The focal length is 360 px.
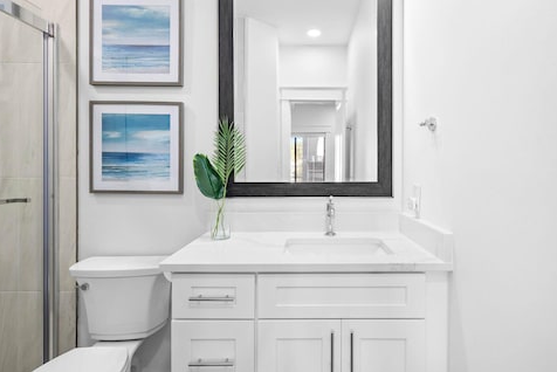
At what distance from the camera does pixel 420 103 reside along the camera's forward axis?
1553mm

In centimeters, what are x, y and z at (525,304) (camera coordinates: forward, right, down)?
(83, 59, 28)

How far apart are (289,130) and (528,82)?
1.19m

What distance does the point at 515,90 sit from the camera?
0.86m

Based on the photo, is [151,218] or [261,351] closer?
[261,351]

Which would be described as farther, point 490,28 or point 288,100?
point 288,100

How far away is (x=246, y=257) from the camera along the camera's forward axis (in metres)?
1.41

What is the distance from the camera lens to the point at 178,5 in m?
1.86

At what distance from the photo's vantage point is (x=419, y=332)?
127 cm

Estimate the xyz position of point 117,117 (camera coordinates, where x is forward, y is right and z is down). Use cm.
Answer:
(191, -80, -35)

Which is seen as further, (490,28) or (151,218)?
(151,218)

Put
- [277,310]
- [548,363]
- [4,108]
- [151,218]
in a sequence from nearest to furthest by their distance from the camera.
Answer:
1. [548,363]
2. [277,310]
3. [4,108]
4. [151,218]

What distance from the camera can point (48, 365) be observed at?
138 cm

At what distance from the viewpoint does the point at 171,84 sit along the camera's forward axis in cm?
188

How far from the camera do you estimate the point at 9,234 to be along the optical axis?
5.52 feet

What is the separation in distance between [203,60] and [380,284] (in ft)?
4.54

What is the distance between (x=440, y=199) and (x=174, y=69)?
141cm

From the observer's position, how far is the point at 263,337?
1319mm

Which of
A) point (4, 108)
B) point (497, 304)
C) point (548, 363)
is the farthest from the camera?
point (4, 108)

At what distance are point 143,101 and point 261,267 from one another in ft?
3.66

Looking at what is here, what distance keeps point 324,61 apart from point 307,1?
31cm

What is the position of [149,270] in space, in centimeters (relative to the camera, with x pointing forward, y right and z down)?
(168, -56, 37)
